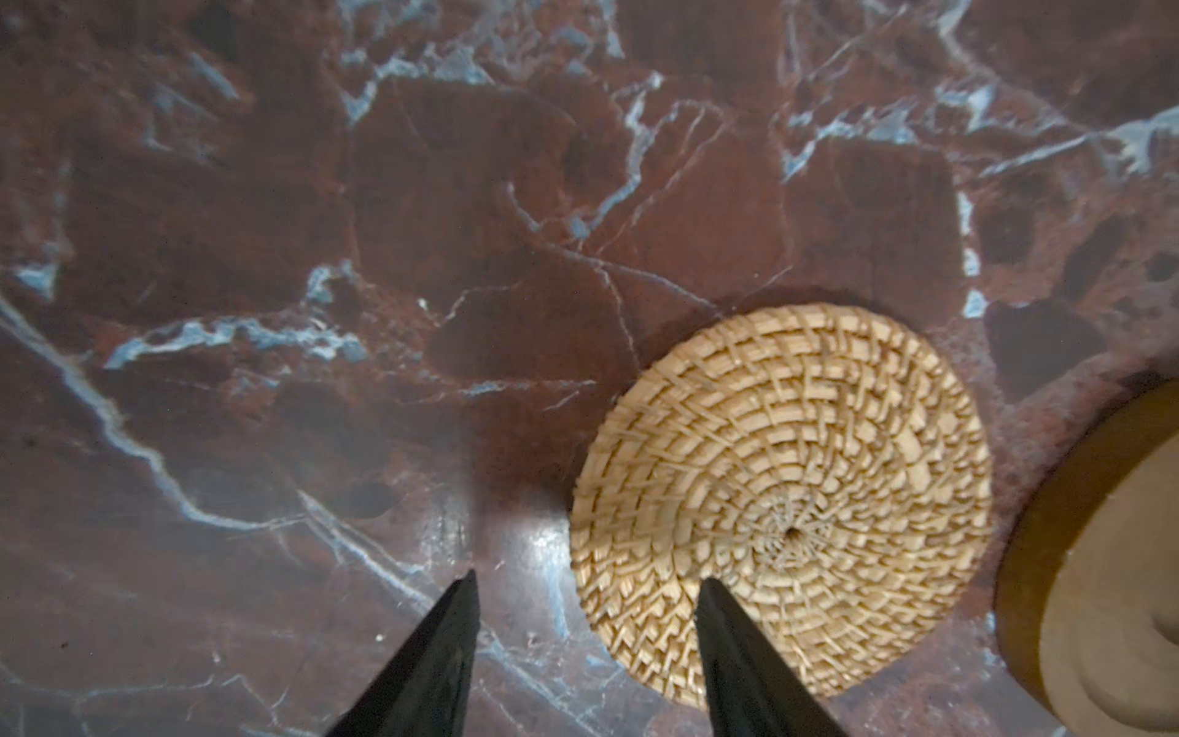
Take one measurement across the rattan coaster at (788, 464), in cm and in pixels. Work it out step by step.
True size ≈ 10.2 cm
Edges: (570, 521), (989, 485)
Apparent size = √((989 − 570)² + (521 − 485)²) = 421 px
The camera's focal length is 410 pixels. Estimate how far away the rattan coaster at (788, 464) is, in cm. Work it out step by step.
Distance from the camera = focal length × true size / apparent size = 410 × 10.2 / 421 = 9.9 cm
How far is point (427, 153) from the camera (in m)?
0.084
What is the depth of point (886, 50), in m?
0.084
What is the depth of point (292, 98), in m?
0.080
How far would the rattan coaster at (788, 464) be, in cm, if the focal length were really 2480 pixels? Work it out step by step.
Distance from the camera = focal length × true size / apparent size = 2480 × 10.2 / 421 = 60.1 cm
